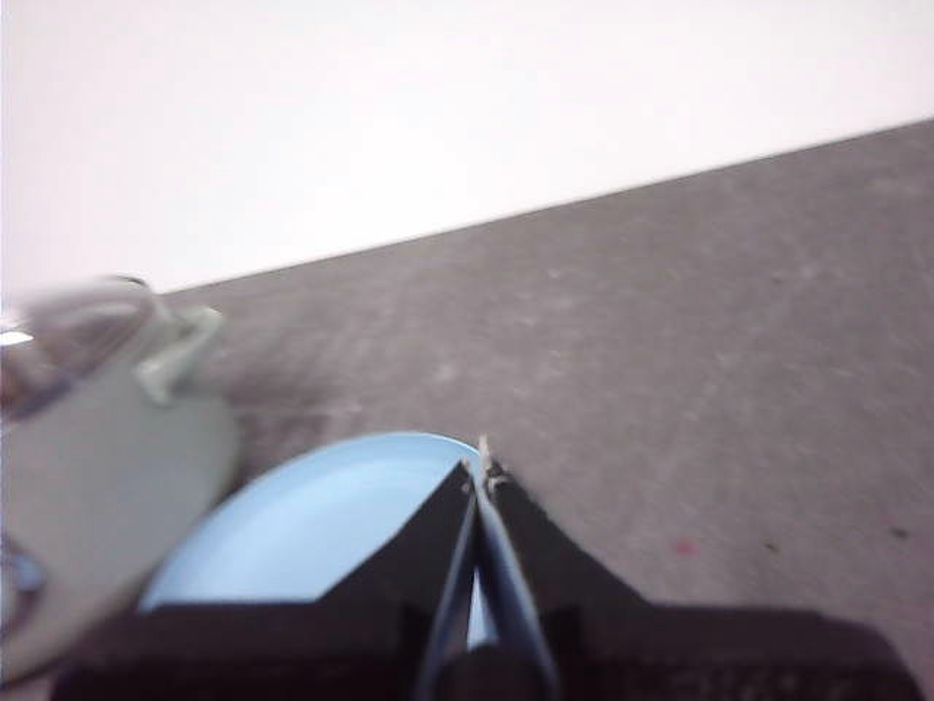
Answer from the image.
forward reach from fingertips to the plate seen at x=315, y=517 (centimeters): 21
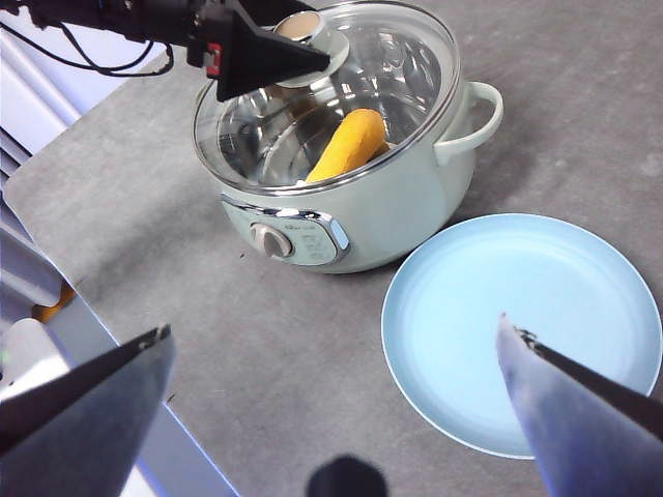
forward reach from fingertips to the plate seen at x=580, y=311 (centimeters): 21
